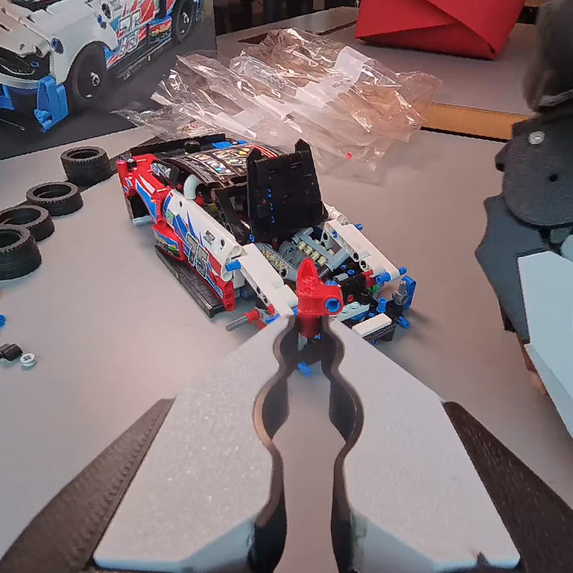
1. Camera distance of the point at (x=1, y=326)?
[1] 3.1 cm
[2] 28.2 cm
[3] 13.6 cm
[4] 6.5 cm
[2]
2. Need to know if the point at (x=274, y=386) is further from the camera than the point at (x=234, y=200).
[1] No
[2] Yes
[1]
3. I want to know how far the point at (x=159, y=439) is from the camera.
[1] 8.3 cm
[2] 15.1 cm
[1]
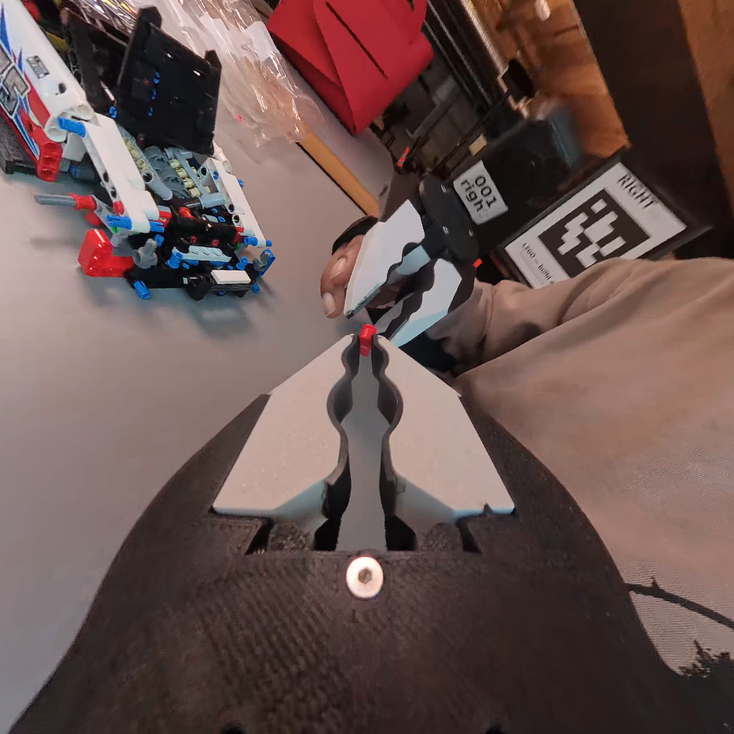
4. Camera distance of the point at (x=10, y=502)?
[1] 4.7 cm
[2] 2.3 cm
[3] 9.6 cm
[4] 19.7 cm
[3]
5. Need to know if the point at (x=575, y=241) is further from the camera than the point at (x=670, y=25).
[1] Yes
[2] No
[2]
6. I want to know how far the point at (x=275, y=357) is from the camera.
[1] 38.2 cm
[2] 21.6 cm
[2]
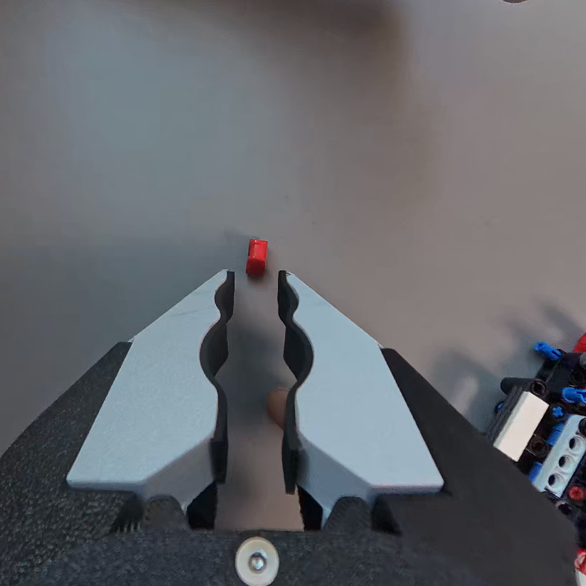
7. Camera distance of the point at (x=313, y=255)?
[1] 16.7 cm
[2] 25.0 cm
[1]
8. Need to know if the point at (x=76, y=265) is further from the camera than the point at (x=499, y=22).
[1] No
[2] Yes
[1]
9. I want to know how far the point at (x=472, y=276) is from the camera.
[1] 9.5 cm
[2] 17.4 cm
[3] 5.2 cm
[2]
